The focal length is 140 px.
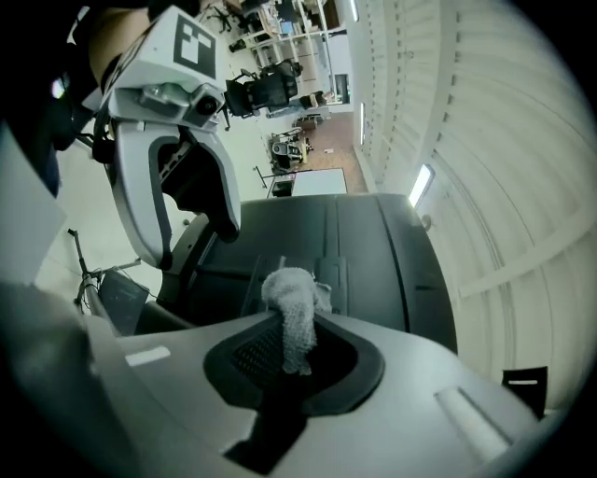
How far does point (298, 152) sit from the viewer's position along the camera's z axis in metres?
3.47

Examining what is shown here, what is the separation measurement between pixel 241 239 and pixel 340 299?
292mm

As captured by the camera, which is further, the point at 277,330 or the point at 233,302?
the point at 233,302

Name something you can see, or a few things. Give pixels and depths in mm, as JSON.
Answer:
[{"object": "cloth", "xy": [291, 303], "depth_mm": 95}]

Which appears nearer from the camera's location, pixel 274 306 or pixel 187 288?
pixel 274 306

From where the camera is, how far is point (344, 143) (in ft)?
14.40

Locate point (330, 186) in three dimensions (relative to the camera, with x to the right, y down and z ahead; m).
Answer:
(0.519, -0.851, 2.191)

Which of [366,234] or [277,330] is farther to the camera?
[366,234]

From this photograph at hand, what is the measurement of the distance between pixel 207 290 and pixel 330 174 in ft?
8.50

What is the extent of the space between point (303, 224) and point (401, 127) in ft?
10.57

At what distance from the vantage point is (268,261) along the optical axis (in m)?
0.18

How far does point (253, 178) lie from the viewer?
263.0cm

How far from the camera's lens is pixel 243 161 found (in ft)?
7.63

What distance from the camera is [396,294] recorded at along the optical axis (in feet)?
0.66

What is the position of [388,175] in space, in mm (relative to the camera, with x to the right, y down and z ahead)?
(2119, -1476, 2846)

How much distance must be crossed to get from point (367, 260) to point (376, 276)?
34mm

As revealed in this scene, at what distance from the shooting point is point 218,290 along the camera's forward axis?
26.5cm

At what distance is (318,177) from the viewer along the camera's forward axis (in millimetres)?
2397
